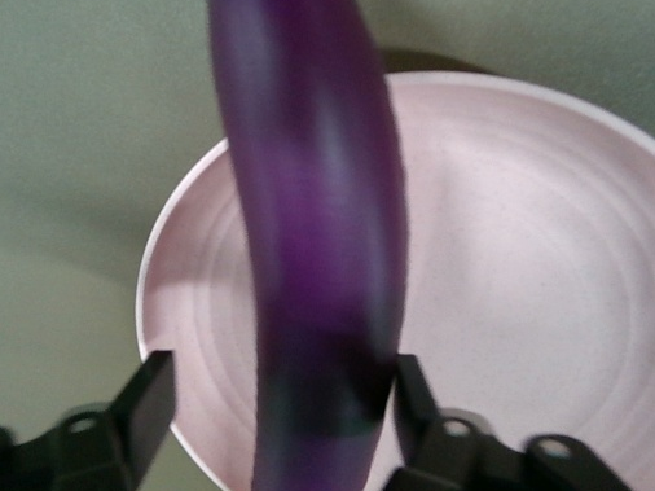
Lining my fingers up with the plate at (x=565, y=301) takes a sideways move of 9 centimetres right.
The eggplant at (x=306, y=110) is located 10 centimetres from the end effector's fingertips.
